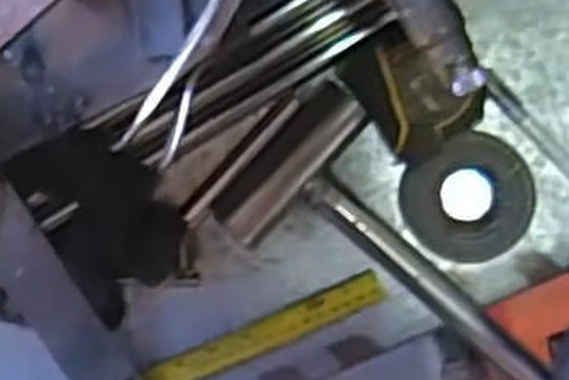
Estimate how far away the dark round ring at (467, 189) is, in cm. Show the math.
Edges: (397, 199), (537, 199)
Physical size ≈ 9.3 cm
Size in pixels = 537 − 397 = 140 px
Focal length ≈ 980 px
Distance from the camera = focal length × physical size / size in pixels = 980 × 9.3 / 140 = 65.1 cm
